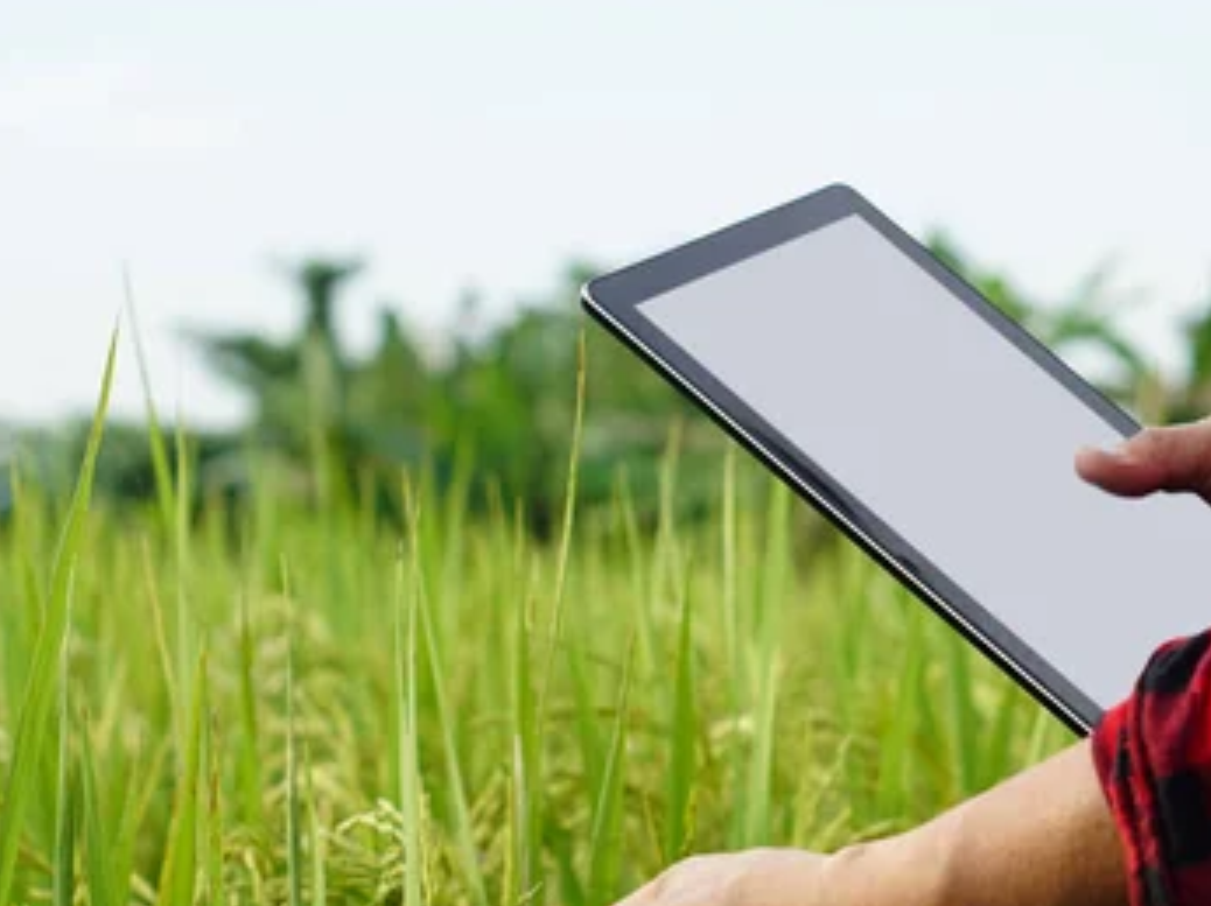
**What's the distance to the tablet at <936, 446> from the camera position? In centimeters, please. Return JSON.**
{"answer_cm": 108.4}

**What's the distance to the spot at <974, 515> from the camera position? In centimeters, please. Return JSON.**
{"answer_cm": 107.2}

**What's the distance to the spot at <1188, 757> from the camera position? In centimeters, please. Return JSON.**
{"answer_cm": 83.9}

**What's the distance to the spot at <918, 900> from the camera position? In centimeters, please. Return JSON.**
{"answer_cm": 88.4}

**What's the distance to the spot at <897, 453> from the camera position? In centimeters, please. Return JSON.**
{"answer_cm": 107.5}

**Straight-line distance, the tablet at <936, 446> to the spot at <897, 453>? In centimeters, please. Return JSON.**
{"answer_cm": 1.6}

